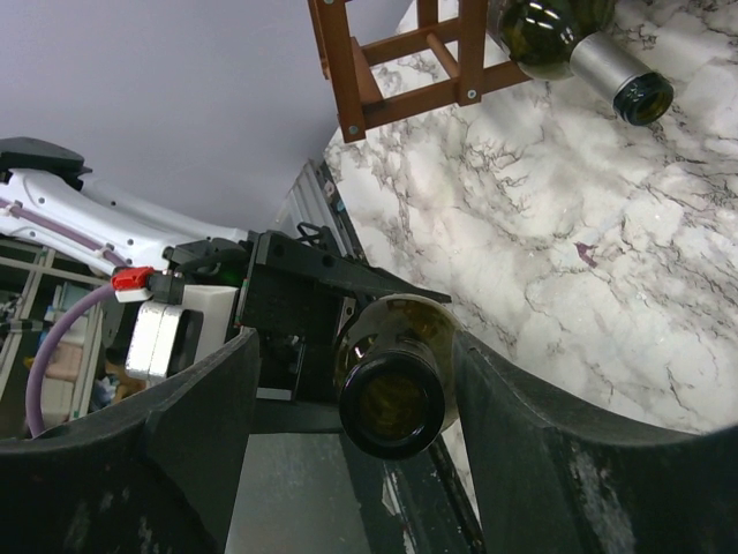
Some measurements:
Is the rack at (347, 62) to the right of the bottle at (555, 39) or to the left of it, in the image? left
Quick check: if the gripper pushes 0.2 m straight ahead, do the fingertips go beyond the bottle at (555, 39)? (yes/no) No.
